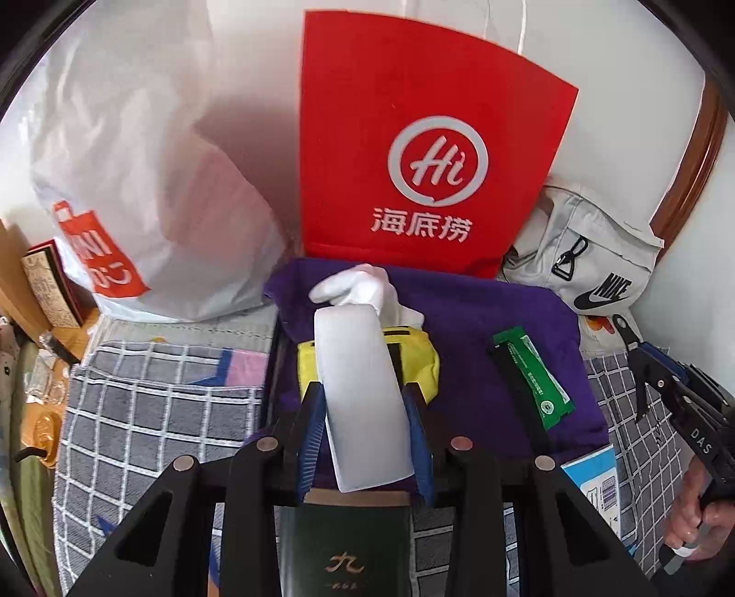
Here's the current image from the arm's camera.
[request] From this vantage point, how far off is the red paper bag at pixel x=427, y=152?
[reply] about 0.190 m
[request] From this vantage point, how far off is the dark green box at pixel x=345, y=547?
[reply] about 0.121 m
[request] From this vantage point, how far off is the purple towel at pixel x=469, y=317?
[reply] about 0.302 m
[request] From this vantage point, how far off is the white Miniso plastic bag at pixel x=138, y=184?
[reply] about 0.110 m
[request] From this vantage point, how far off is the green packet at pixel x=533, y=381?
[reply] about 0.258 m
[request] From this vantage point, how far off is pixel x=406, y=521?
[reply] about 0.136 m
